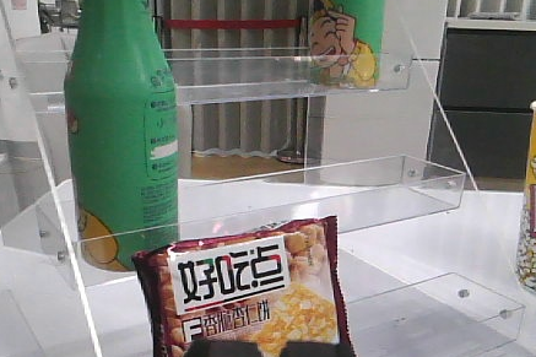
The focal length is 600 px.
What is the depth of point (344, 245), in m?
0.705
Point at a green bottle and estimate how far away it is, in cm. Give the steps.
Location: (119, 87)
Opposite edges: (67, 127), (176, 121)
Span in the image = sqrt((176 - 67)^2 + (127 - 121)^2) = 109 px
True span ≈ 6.3 cm
Distance = focal length * true span / span in the image = 600 * 6.3 / 109 = 34.7 cm
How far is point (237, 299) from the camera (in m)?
0.364
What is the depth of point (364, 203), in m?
0.470
